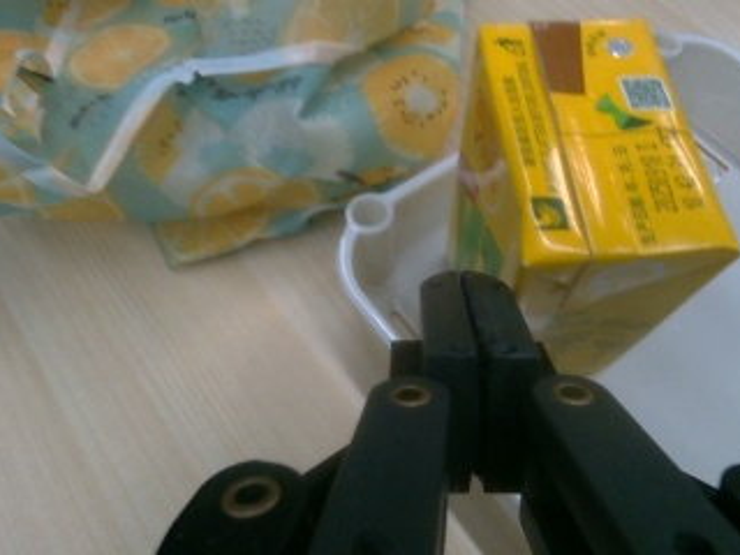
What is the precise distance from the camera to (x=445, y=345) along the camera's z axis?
80 millimetres

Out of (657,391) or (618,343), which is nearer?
(618,343)

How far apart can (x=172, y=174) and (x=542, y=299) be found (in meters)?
0.144

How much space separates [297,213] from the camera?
19.9 cm

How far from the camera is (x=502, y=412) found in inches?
2.96

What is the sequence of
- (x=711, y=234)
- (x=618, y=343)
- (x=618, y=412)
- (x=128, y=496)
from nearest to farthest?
(x=618, y=412), (x=711, y=234), (x=618, y=343), (x=128, y=496)

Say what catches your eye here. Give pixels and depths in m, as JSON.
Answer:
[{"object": "carton", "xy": [595, 174], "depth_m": 0.092}]

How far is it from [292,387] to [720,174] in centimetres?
21.9

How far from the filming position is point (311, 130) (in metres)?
0.167

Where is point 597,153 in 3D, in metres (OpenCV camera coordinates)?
(0.044, -0.024, 0.094)

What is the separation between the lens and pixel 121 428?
0.181 metres

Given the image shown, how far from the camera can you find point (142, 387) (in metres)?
0.188

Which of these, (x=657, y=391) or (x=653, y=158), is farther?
(x=657, y=391)

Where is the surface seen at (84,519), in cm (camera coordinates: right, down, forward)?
(-9.2, 7.8, 16.9)

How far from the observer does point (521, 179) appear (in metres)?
0.093

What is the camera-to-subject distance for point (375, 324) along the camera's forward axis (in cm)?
15.5

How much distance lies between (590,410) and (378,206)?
0.123 meters

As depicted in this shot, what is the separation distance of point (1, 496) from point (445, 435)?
0.585ft
